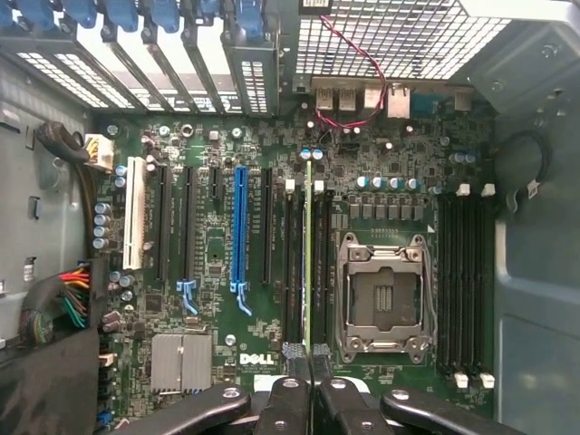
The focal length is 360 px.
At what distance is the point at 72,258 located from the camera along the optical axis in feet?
0.870

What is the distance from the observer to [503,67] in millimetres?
213

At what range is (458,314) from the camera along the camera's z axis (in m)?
0.283

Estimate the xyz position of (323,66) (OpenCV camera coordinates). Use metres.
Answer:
(0.023, -0.106, 0.243)

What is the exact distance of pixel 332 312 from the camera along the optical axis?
28.2 cm

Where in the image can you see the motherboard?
(209, 271)

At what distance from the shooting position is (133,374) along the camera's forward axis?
0.909 ft

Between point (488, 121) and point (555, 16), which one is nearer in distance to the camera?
point (555, 16)

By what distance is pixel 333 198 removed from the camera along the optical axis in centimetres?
27.9

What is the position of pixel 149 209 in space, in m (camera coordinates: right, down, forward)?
(-0.111, -0.009, 0.282)

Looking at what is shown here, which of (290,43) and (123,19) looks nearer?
(123,19)

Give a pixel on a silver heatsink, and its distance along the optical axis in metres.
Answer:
(181,361), 0.272 metres

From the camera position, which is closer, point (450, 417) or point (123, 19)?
point (450, 417)

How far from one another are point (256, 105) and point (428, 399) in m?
0.227

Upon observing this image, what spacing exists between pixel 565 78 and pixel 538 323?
15.6 cm

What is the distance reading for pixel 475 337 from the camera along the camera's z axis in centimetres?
28.4

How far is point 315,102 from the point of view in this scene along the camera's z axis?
27.9cm

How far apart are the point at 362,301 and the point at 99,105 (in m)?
0.254

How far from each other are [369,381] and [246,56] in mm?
250
